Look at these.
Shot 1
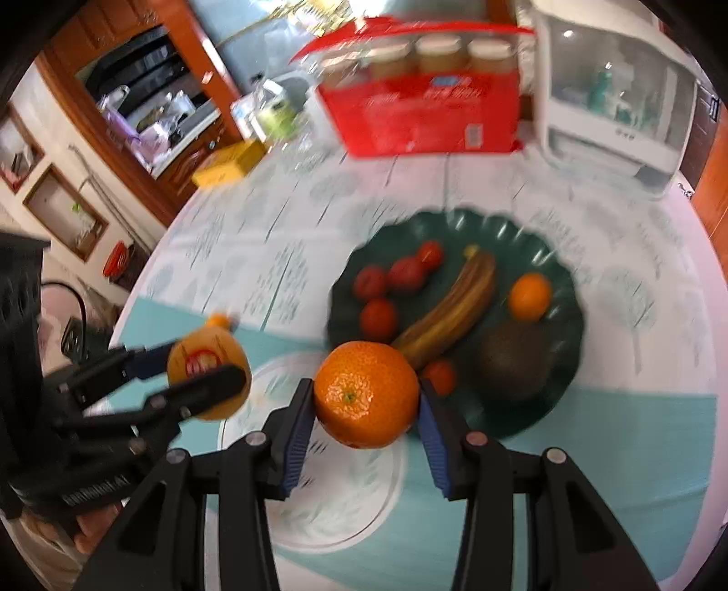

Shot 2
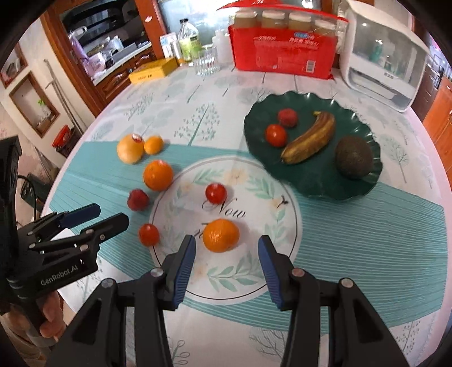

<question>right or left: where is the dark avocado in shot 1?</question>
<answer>right</answer>
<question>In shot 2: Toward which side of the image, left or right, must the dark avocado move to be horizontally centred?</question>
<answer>left</answer>
